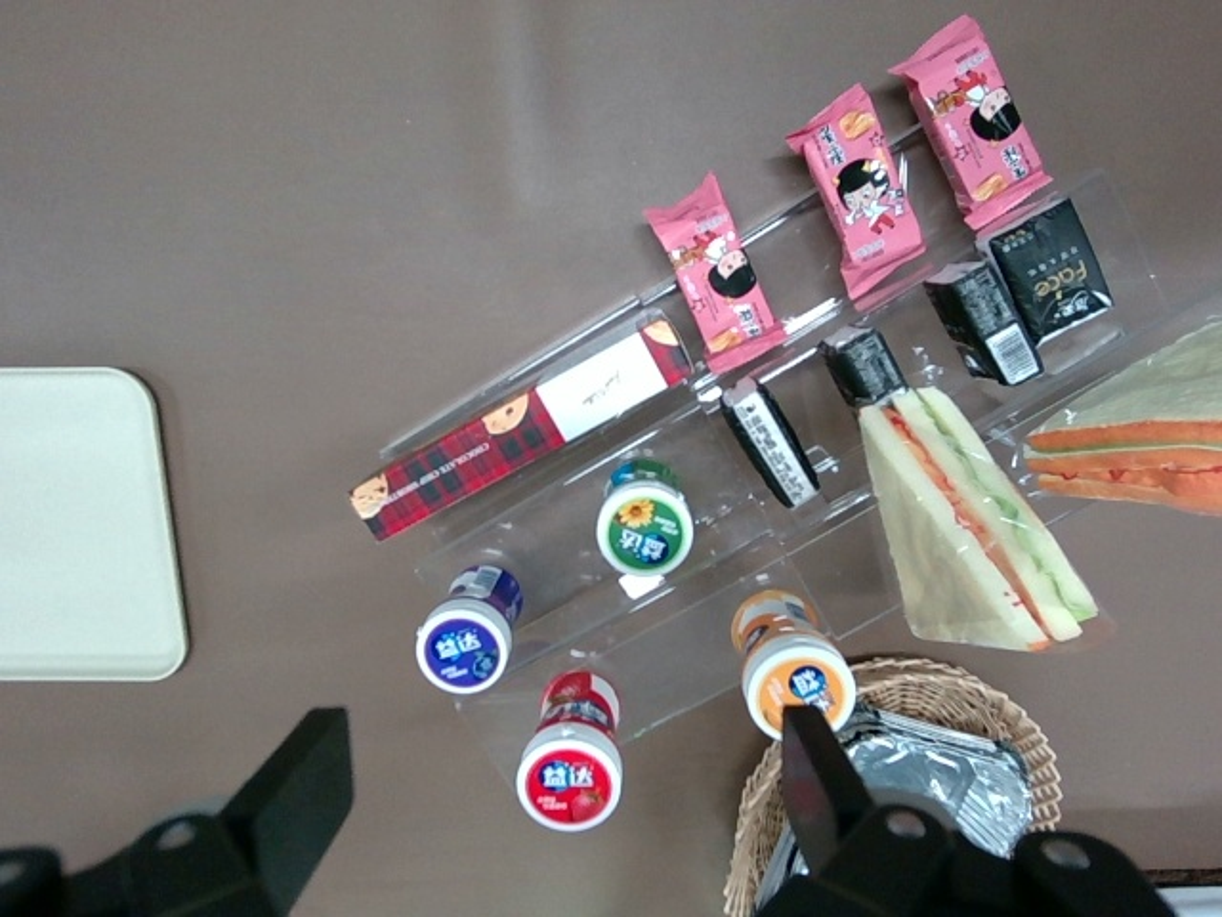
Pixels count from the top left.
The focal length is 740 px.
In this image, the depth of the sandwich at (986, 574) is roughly 35.0cm.
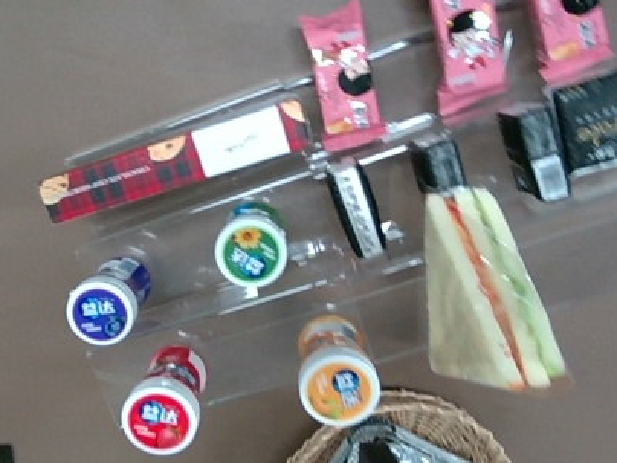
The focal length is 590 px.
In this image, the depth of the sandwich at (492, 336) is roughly 37.8cm.
